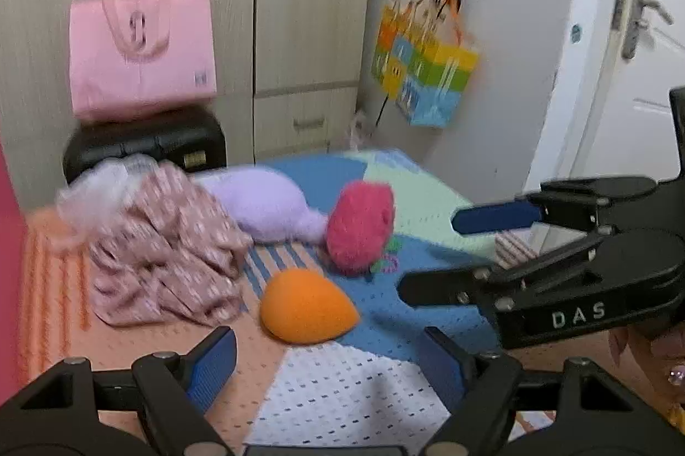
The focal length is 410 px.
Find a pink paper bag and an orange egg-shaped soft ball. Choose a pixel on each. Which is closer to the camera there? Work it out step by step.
Pink paper bag: at (142, 51), depth ≈ 73.0 cm
Orange egg-shaped soft ball: at (304, 309), depth ≈ 21.3 cm
Compare the depths: 21.3 < 73.0
Answer: orange egg-shaped soft ball
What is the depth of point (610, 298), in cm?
12.1
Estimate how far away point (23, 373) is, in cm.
17.9
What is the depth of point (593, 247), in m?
0.153
